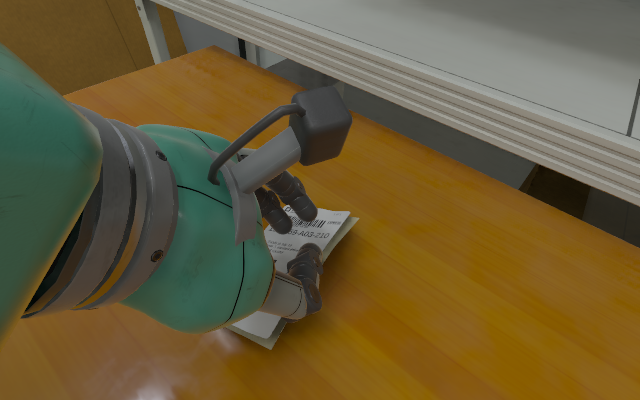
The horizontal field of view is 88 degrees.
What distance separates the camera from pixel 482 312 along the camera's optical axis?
0.890 feet

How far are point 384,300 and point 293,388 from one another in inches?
3.83

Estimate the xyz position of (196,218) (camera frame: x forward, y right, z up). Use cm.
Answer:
(10.7, -4.0, -0.6)

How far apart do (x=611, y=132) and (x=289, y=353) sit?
320 mm

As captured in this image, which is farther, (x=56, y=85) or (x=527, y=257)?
(x=56, y=85)

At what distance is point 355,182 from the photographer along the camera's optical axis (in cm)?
37.0

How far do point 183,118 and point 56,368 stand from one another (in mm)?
306

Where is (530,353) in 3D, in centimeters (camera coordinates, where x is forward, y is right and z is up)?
(25.1, 15.9, -11.6)

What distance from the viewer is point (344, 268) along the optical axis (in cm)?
29.3

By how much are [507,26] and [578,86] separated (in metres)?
0.165

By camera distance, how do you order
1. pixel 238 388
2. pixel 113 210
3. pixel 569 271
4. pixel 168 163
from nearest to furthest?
pixel 113 210 < pixel 168 163 < pixel 238 388 < pixel 569 271

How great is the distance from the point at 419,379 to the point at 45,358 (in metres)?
0.261

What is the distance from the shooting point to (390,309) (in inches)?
10.58

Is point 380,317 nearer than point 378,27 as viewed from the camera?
Yes

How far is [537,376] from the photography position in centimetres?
24.0

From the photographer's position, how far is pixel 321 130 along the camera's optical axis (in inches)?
4.35

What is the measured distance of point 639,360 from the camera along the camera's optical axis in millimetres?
251

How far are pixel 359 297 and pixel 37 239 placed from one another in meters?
0.241

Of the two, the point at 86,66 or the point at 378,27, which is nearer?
the point at 378,27

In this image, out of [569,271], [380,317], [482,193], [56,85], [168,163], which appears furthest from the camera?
[56,85]

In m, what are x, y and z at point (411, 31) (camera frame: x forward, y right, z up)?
(0.416, 0.115, 0.212)

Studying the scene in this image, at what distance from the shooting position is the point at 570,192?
1.867 feet

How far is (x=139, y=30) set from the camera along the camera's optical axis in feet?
3.034
